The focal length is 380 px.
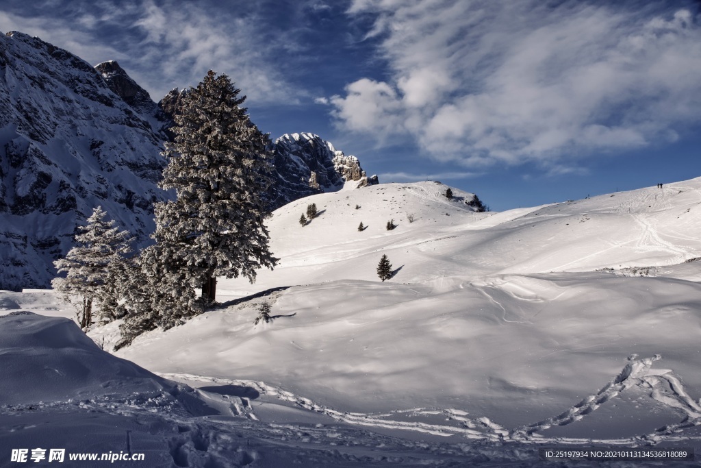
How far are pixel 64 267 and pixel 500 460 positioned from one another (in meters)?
30.4

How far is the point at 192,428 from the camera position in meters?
4.19

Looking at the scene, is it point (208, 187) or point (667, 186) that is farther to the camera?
point (667, 186)

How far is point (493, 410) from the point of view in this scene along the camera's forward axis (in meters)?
5.85

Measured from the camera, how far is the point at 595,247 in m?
26.2

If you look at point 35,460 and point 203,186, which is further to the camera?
point 203,186

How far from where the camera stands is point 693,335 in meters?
7.09

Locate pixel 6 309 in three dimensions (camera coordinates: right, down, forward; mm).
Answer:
(-28631, 6267, 31578)

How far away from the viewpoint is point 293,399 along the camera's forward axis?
703 cm

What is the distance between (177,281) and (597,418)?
14.3 meters

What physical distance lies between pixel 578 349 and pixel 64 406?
326 inches

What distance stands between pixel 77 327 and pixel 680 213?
114ft

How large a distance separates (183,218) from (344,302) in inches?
306

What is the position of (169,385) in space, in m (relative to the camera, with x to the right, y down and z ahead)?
(-2.90, 2.42, 6.08)

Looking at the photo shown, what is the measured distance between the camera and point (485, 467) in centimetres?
380

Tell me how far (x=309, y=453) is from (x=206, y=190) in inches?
534

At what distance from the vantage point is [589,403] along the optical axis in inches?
225

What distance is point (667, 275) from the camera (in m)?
13.5

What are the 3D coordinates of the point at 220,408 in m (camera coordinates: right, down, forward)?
(-2.10, 2.81, 6.13)

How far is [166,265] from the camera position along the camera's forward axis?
15.3 m

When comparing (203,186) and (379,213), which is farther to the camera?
(379,213)

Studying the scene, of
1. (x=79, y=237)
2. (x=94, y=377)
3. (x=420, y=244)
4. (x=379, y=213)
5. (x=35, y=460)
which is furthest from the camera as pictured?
(x=379, y=213)

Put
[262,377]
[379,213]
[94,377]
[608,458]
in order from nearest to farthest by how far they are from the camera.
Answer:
[608,458] → [94,377] → [262,377] → [379,213]
